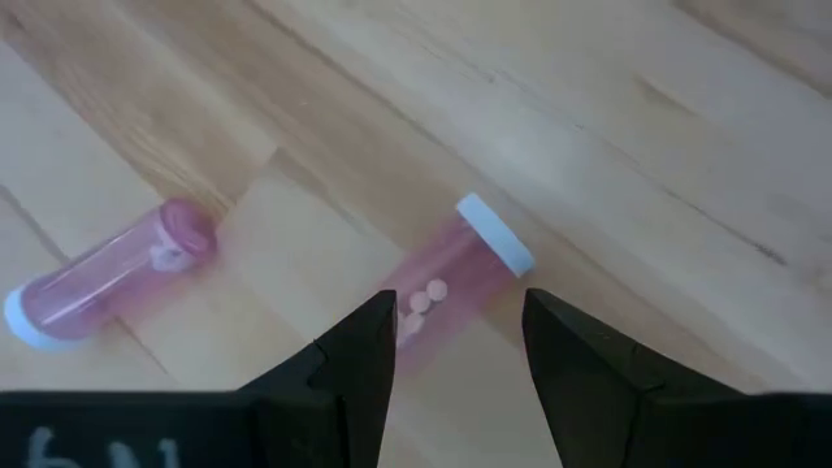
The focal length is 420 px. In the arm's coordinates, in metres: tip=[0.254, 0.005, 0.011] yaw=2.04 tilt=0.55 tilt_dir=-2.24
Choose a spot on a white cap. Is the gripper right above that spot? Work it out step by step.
White cap: pixel (481, 216)
Spot straight below the gripper: (474, 304)
Error right in the image ≈ 0.003 m
Error up in the image ≈ 0.026 m
Image right, in the arm's axes = (cos(yaw), sin(yaw)) = (cos(2.04), sin(2.04)) = (-0.452, 0.892)
Image up, in the arm's axes = (-sin(yaw), cos(yaw)) = (-0.892, -0.452)
Move = error right × image right + error up × image up = 0.003 × (-0.452, 0.892) + 0.026 × (-0.892, -0.452) = (-0.025, -0.009) m
New position = tip + move = (0.254, 0.005) + (-0.025, -0.009) = (0.229, -0.004) m
Distance to move = √((-0.025)² + (-0.009)²) = 0.027 m
Lined up (within 0.02 m)? 0.027 ≥ 0.02, so no
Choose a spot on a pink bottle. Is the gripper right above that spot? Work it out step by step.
Pink bottle: pixel (61, 306)
Spot straight below the gripper: (474, 304)
Error right in the image ≈ -0.135 m
Error up in the image ≈ -0.001 m
Image right, in the arm's axes = (cos(yaw), sin(yaw)) = (cos(2.04), sin(2.04)) = (-0.452, 0.892)
Image up, in the arm's axes = (-sin(yaw), cos(yaw)) = (-0.892, -0.452)
Move = error right × image right + error up × image up = -0.135 × (-0.452, 0.892) + (-0.001) × (-0.892, -0.452) = (0.062, -0.120) m
New position = tip + move = (0.254, 0.005) + (0.062, -0.120) = (0.316, -0.115) m
Distance to move = √(0.062² + (-0.120)²) = 0.135 m
Lined up (within 0.02 m)? 0.135 ≥ 0.02, so no
